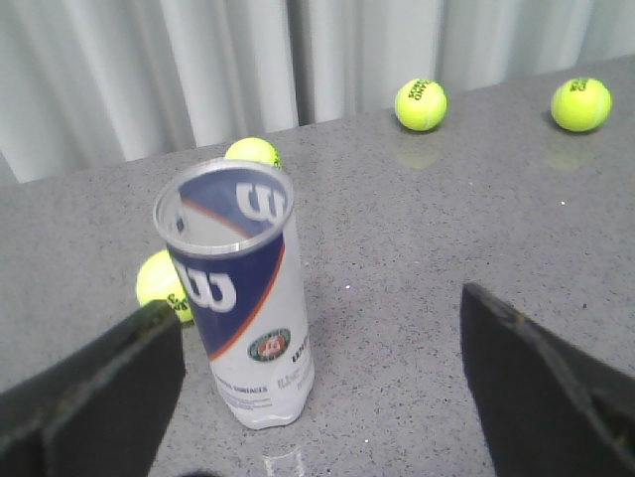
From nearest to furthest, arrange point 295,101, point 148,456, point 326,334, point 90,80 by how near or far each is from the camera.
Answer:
point 148,456
point 326,334
point 90,80
point 295,101

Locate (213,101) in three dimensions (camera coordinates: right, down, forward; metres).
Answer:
(-0.138, -0.151, 0.644)

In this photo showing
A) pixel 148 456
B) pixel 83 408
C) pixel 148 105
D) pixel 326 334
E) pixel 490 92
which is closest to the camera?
pixel 83 408

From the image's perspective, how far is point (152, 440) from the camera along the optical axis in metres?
0.092

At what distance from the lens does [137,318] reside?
9.5cm

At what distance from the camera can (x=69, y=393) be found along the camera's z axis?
0.070 meters

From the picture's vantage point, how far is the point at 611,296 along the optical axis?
447mm

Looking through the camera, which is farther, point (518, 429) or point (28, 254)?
point (28, 254)

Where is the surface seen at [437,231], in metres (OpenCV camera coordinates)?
(0.128, 0.016, 0.525)

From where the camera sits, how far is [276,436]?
36.9 cm

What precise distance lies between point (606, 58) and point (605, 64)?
2.4 cm

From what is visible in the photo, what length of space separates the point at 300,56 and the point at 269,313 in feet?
1.524

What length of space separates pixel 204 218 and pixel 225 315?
5.8cm

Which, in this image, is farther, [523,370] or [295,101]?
[295,101]

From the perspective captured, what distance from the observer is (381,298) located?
18.24 inches

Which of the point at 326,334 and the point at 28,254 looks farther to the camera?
the point at 28,254

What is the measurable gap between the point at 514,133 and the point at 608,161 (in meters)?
0.115

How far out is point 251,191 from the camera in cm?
28.7

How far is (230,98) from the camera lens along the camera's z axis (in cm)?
66.1

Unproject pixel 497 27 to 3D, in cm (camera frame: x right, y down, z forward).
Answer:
(25.5, -26.9, 69.9)

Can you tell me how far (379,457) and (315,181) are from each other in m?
0.333

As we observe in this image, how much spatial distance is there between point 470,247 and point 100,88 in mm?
468

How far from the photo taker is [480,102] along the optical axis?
2.349 feet
